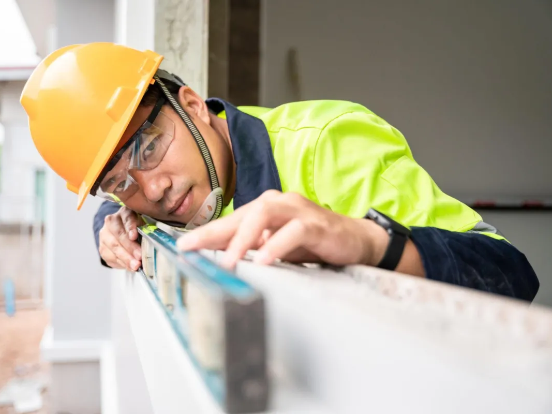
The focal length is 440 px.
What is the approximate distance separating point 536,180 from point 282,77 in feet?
9.98

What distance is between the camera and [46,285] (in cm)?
952

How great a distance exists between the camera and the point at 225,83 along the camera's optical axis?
260cm

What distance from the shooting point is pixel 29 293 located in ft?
35.6

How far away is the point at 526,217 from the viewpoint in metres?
4.93

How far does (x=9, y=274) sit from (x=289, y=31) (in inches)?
398

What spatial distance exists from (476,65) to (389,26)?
1.03m

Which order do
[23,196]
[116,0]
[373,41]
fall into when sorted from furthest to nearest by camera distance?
[23,196] → [373,41] → [116,0]

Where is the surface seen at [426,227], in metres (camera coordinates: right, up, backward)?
(0.30, -0.04, -0.90)

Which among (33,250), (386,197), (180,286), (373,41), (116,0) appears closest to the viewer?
(180,286)

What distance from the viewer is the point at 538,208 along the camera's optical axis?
4.91 metres

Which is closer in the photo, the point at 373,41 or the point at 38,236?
the point at 373,41

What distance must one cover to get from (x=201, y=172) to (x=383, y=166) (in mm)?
617

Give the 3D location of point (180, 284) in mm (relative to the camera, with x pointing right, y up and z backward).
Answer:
(-118, -96, -546)

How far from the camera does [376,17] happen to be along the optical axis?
4.23 m

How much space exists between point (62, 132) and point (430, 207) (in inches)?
48.0

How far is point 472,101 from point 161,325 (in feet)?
15.1

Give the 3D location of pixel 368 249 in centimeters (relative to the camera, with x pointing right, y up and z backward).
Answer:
(16, -7, -78)

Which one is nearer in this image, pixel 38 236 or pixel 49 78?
pixel 49 78

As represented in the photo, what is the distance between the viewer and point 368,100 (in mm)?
4324

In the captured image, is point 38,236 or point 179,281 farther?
point 38,236

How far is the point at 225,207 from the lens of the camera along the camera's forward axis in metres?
1.76

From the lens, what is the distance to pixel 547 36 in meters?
4.71
